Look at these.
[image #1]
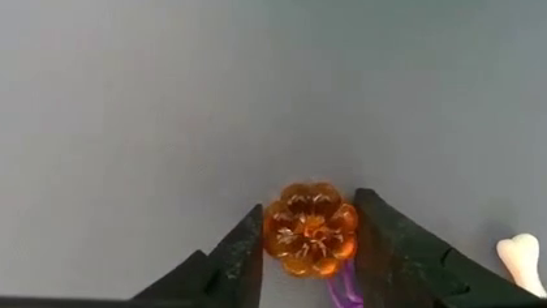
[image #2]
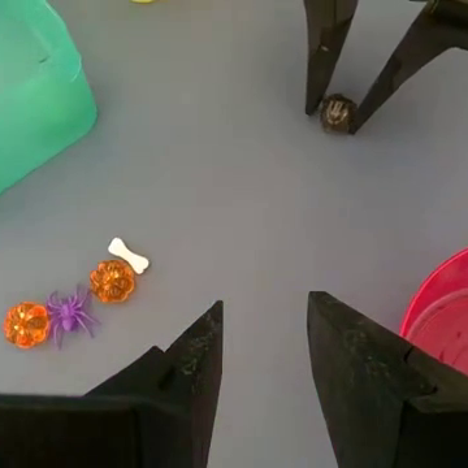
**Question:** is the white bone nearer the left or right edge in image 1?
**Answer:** Right.

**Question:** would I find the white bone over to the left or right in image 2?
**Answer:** Left.

